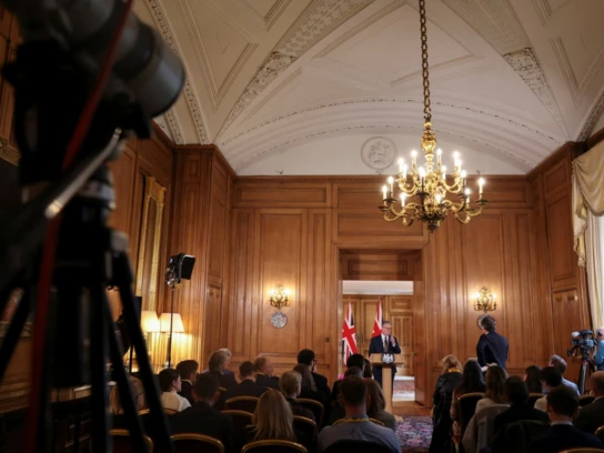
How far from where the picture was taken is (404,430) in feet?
24.0

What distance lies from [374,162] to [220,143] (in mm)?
3011

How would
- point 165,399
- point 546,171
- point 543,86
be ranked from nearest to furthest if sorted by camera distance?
point 165,399, point 543,86, point 546,171

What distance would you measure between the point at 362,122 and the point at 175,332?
193 inches

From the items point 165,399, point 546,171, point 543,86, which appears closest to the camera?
point 165,399

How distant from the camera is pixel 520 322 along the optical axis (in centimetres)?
912

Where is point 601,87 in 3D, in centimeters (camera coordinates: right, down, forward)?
(414, -193, 710)

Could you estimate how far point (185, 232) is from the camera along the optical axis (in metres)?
8.22

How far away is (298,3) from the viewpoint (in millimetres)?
6399

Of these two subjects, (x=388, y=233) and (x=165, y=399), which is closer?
(x=165, y=399)

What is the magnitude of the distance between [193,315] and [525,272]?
589 centimetres

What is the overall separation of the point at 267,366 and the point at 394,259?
533 centimetres

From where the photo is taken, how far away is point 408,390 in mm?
13281

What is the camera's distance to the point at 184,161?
28.0 ft

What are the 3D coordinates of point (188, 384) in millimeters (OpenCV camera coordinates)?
(-1121, 1558, 5055)

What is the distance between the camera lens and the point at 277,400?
9.59ft

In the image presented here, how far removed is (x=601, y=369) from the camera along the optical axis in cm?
627

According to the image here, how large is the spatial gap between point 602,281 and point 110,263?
781 centimetres

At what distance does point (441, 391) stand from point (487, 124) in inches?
205

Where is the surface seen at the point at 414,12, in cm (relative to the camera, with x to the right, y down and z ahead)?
(146, -276, 663)

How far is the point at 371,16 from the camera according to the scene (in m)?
6.73

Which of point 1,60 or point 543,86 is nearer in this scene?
point 1,60
